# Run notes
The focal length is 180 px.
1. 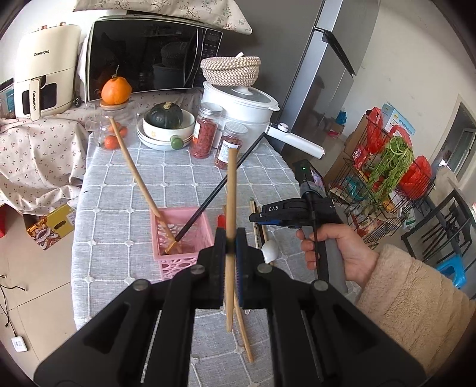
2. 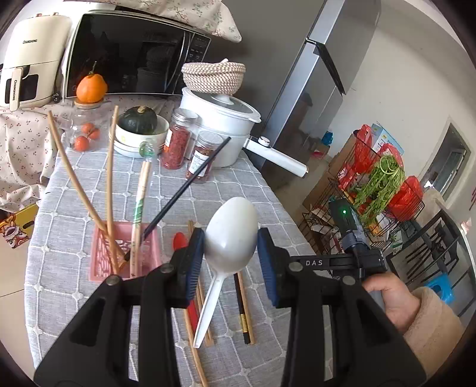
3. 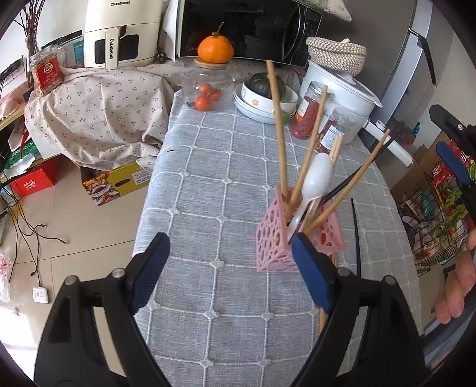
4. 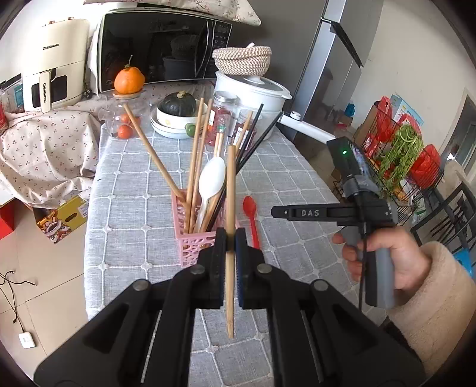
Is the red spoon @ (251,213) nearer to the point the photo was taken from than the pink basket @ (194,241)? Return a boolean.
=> False
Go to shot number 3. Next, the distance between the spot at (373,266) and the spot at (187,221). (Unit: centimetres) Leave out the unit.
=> 35.5
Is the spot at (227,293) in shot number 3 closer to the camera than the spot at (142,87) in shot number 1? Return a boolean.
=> True
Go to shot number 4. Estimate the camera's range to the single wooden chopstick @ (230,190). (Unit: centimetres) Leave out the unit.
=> 13.4
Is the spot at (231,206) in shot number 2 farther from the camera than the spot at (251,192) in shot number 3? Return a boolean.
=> False
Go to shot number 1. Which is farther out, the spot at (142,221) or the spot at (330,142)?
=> spot at (330,142)
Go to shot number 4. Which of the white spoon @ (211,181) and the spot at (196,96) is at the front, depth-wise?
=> white spoon @ (211,181)
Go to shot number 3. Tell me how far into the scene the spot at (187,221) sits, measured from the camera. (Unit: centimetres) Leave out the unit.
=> 26.0
